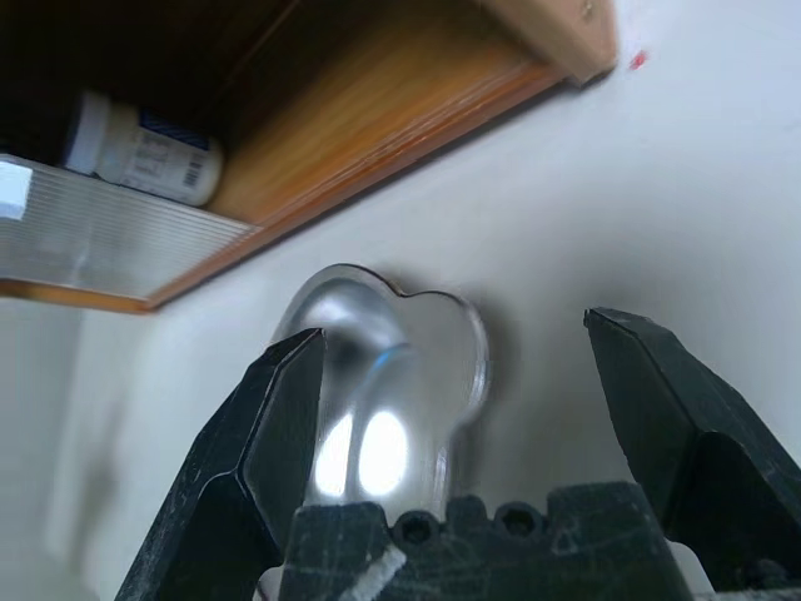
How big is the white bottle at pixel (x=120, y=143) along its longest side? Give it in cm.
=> 7.8 centimetres
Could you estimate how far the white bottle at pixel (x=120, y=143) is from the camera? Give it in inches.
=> 9.8 inches
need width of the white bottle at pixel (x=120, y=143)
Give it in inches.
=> 1.6 inches
